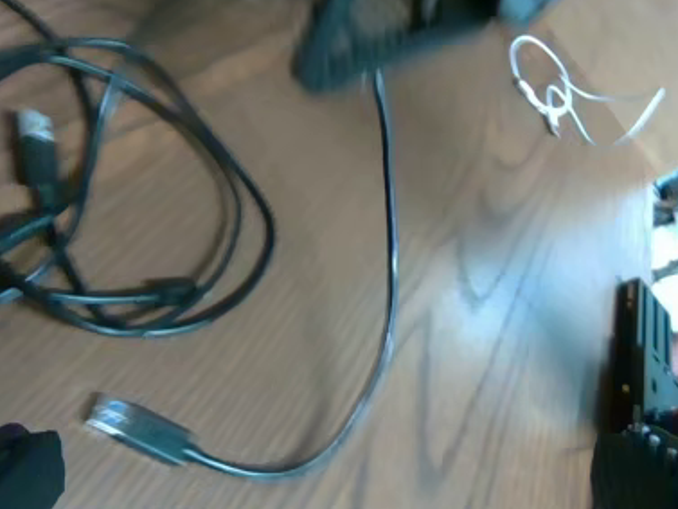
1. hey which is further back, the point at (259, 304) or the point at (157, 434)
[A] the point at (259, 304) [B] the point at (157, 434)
A
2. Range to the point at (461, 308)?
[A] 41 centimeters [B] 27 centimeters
A
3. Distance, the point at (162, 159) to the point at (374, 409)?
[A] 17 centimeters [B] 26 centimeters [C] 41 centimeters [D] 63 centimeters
A
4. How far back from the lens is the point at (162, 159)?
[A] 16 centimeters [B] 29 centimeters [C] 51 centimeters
B
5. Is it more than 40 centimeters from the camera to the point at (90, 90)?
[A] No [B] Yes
A
